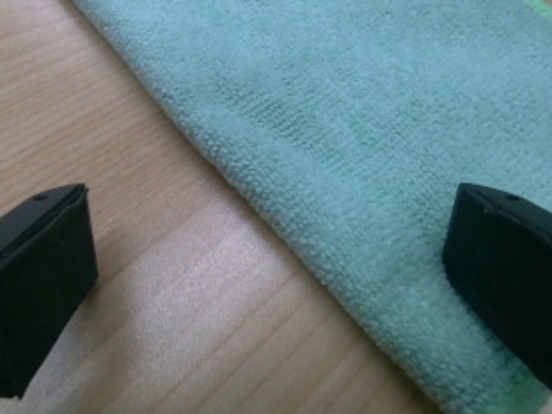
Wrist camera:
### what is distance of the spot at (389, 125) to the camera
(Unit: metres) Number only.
0.107

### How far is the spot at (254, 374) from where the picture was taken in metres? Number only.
0.089

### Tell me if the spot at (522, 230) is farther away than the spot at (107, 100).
nope

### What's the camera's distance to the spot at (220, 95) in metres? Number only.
0.108

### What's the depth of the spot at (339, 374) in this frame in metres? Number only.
0.091

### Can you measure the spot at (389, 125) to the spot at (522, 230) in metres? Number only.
0.046

